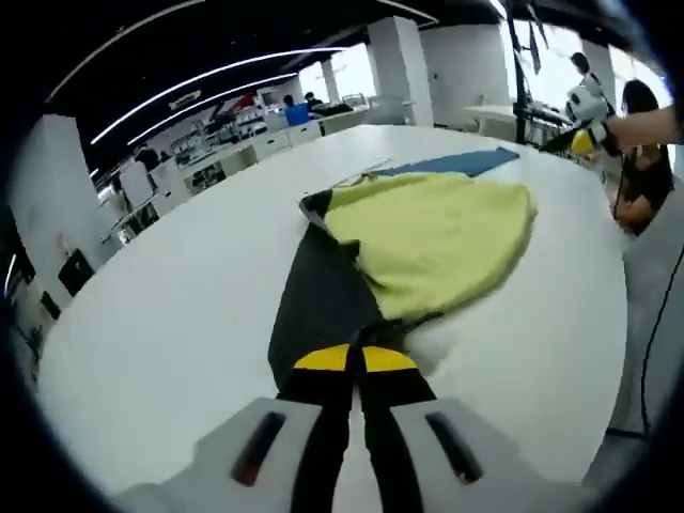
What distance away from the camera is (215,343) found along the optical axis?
0.672 ft

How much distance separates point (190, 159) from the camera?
3665 mm

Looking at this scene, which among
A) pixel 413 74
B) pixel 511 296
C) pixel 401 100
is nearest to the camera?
pixel 511 296

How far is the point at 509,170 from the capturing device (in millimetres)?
415

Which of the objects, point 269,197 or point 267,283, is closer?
point 267,283

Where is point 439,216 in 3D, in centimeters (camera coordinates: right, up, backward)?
(12.5, 5.0, -30.5)

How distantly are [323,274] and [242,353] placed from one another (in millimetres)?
126

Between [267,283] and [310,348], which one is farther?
[267,283]

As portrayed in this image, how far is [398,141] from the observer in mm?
702

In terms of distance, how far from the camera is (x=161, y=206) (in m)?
1.459

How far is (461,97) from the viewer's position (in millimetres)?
3649

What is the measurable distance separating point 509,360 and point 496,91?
521.7 cm

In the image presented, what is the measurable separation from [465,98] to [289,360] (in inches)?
213.78

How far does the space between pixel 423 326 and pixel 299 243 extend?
8.04 inches

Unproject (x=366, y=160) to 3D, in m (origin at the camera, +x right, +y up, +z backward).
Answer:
(0.036, 0.243, -0.571)

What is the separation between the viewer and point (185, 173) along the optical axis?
1.682m

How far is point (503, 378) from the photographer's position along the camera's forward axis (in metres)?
0.130

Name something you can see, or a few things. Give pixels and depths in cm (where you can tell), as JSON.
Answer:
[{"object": "garment", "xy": [428, 241], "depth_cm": 26.7}, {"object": "dark sleeve", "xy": [321, 305], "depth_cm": 21.7}, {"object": "blue sleeve", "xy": [460, 164], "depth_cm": 46.1}, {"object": "white table", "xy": [160, 321]}]
